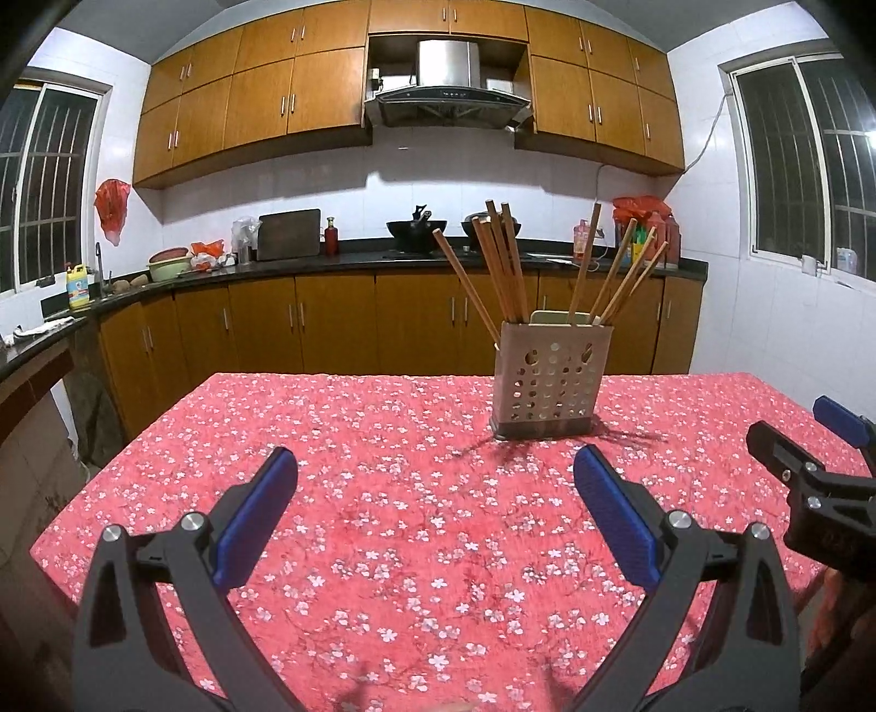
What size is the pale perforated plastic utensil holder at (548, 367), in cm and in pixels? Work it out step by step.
Actual size ~ 15.7 cm
Edge pixels: (537, 438), (560, 312)
Size in pixels = sqrt((560 - 537)**2 + (438 - 312)**2) = 128 px
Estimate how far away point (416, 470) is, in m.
0.34
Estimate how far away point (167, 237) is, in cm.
174.8
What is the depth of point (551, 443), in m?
0.38
